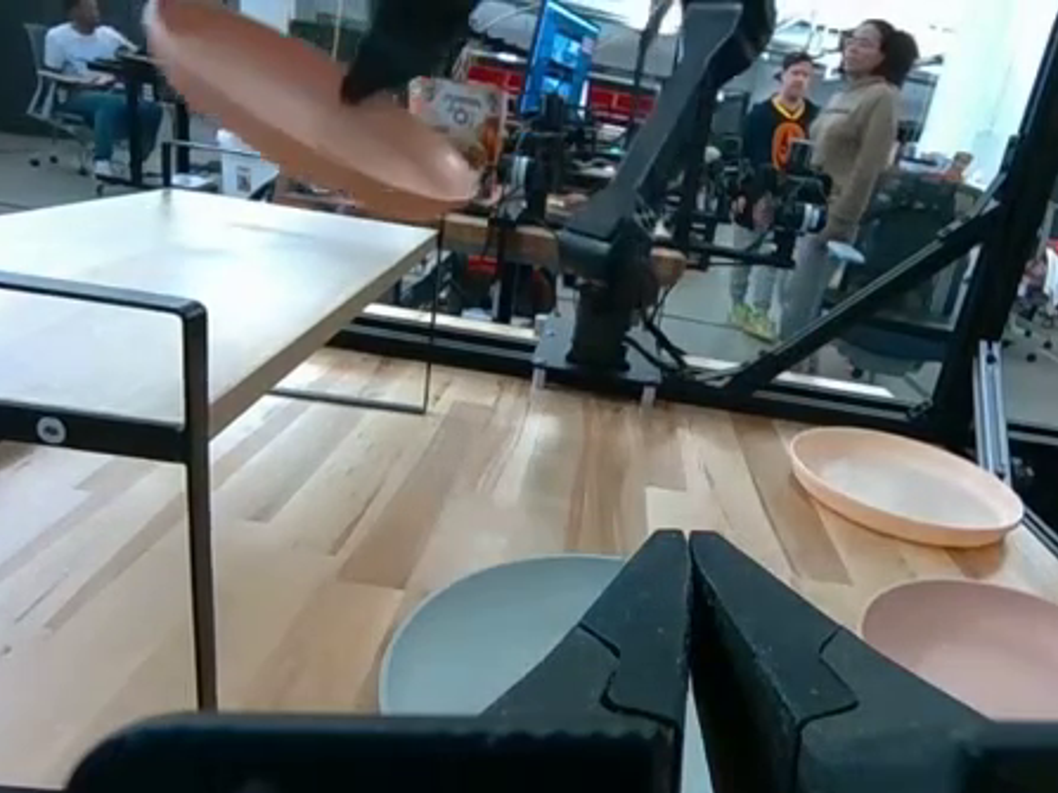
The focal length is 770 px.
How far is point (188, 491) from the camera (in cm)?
24.1
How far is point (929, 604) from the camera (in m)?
0.451
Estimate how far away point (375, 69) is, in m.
0.506
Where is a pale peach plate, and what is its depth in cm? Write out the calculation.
Position in the image: (886, 481)
Edge pixels: (790, 455), (1018, 520)
Apparent span = √((1018 - 790)² + (520 - 455)²) = 237 px
Physical span ≈ 18.8 cm
Depth = focal length × physical span / apparent span = 770 × 18.8 / 237 = 61.1 cm
